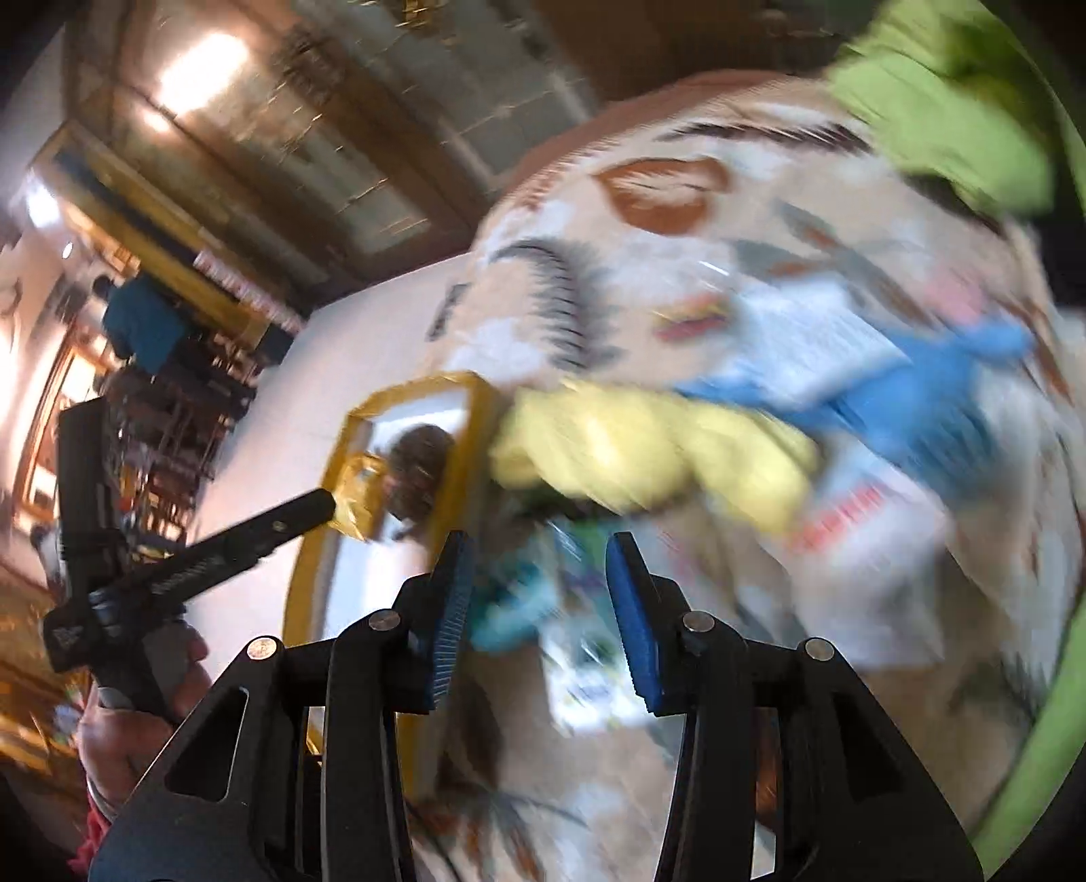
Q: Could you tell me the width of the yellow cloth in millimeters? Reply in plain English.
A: About 56 millimetres, judging by the image.
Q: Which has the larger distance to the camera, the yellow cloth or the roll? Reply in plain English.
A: It's the roll.
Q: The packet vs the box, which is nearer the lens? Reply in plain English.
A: The box is closer to the camera.
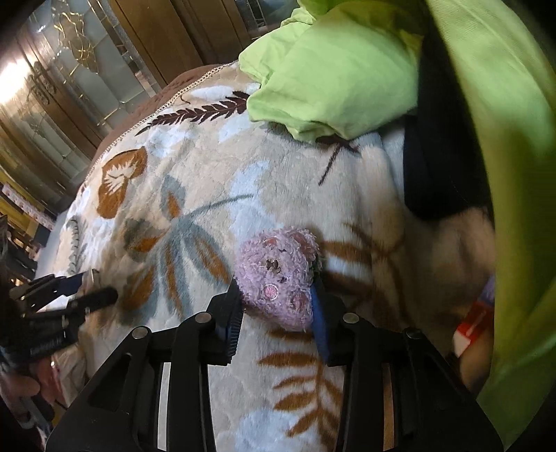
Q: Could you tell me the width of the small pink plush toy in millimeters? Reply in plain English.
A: About 40 millimetres, judging by the image.
